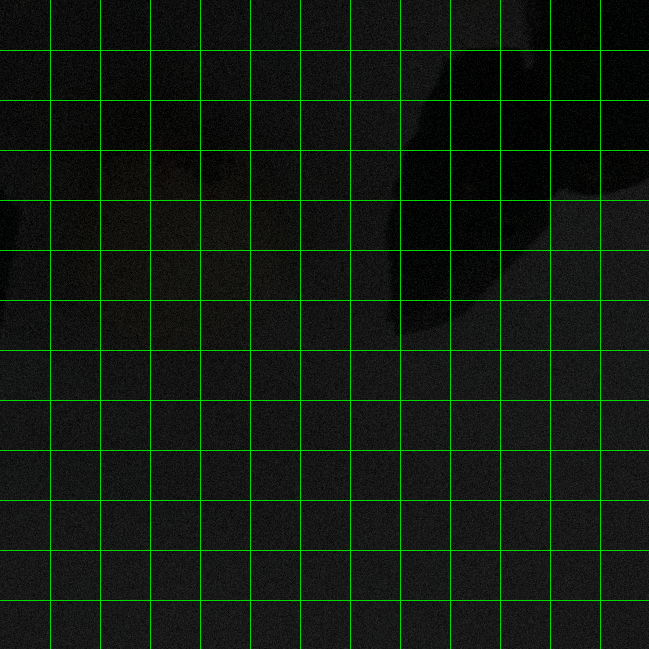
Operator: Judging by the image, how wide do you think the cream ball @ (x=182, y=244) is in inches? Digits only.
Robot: 1.4
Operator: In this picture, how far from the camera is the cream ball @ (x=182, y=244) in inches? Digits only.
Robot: 3.6
